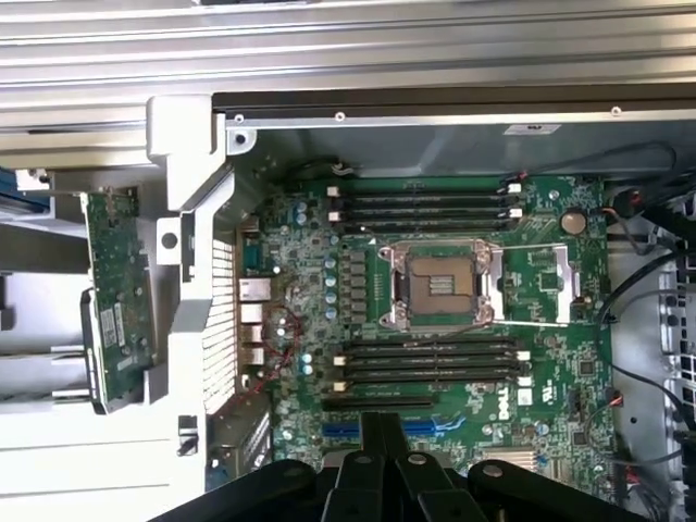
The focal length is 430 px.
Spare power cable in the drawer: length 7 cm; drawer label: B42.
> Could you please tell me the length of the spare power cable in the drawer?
7 cm
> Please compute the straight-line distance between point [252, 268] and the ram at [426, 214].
6.0 inches
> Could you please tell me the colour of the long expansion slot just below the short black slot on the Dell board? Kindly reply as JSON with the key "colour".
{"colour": "blue"}
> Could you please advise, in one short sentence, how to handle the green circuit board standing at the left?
Please hold it gently by its edges and avoid touching the components or contacts.
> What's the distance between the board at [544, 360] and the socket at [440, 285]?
4.2 inches
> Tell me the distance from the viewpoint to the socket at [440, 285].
14.1 inches
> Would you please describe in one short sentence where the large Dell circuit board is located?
It is mounted inside an open metal computer case.
